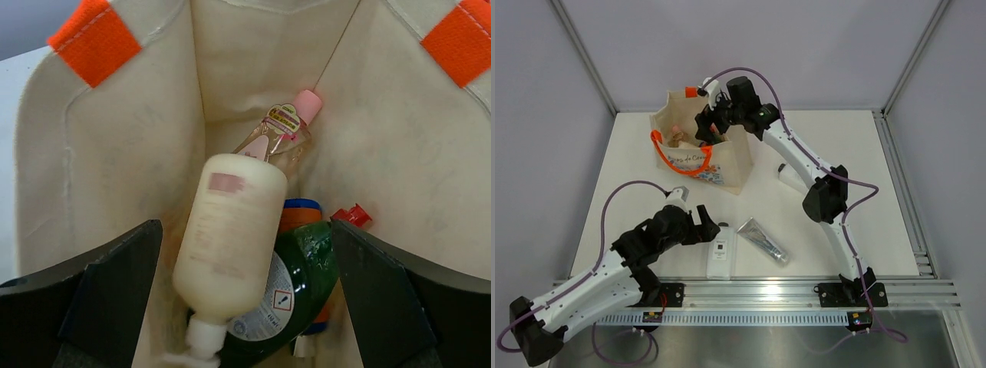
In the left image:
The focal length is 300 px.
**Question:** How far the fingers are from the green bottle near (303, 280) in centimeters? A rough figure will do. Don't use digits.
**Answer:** Twelve centimetres

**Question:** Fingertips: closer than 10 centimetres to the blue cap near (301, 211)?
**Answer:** No

